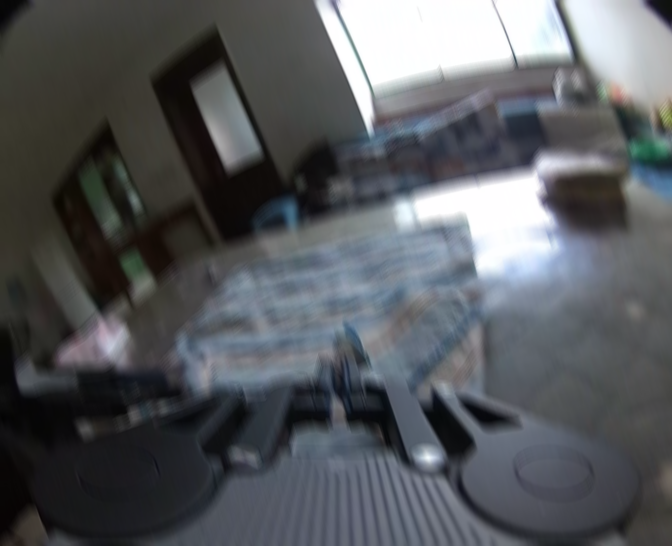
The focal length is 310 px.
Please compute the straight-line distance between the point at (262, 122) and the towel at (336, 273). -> Close to 213.7 centimeters.
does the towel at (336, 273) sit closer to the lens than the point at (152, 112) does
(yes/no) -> yes
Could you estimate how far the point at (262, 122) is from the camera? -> The camera is 206.8 centimeters from the point at (262, 122).
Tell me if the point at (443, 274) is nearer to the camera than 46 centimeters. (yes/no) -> yes
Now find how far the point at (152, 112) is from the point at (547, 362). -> That's roughly 324.3 centimeters.
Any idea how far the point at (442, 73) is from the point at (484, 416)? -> My estimate is 289.4 centimeters.
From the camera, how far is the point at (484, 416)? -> I'd say 7.2 centimeters.
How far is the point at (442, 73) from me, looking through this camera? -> 207.9 centimeters, roughly.
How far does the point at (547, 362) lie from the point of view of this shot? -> The camera is 18.6 centimeters from the point at (547, 362).
